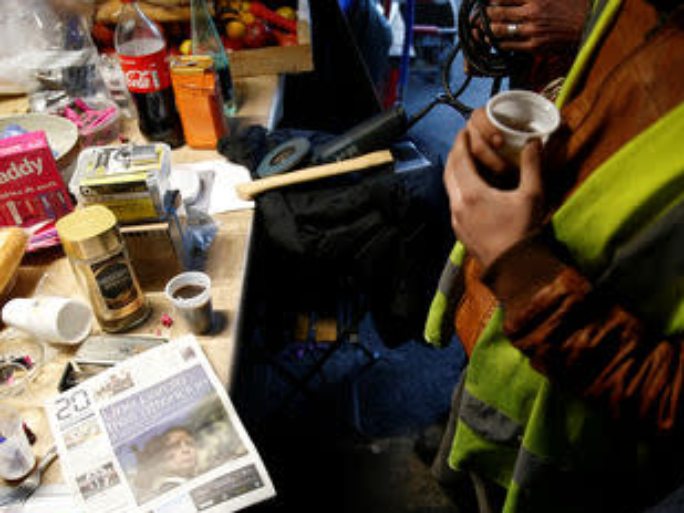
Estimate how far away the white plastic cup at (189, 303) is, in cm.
114.9
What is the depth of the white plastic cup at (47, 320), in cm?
109.8
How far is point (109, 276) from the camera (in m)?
1.07
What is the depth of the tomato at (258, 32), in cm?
195.1
